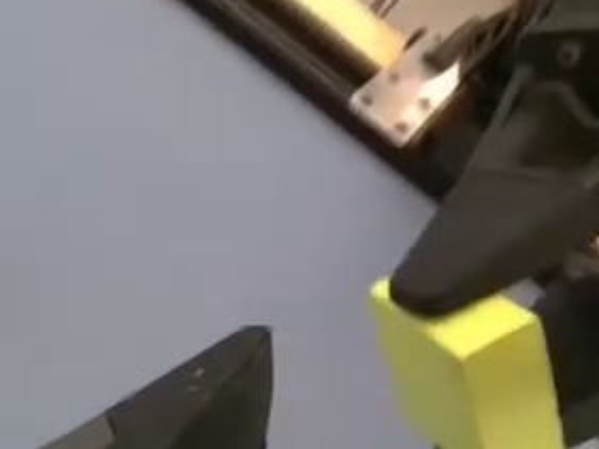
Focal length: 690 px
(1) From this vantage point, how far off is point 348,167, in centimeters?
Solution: 46.5cm.
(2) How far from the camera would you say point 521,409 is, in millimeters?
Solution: 115mm.
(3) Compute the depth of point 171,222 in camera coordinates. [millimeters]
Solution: 368mm.
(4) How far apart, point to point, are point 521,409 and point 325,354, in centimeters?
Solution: 24.3cm.
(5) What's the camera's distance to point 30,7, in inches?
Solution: 16.8in.
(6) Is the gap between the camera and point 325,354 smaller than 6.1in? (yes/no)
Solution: No.
